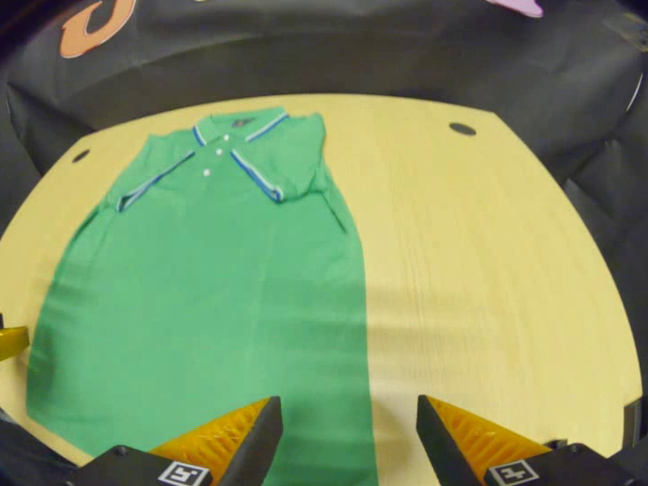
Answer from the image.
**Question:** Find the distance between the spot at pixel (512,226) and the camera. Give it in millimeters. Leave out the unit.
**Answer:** 304

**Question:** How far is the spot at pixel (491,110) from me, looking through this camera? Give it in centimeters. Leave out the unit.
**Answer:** 55.4

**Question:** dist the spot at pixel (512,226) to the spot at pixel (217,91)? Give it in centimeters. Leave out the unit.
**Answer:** 65.9

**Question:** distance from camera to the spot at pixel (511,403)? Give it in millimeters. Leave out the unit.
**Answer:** 167

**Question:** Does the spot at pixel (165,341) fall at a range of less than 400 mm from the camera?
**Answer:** Yes.

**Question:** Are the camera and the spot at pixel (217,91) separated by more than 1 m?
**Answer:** No.

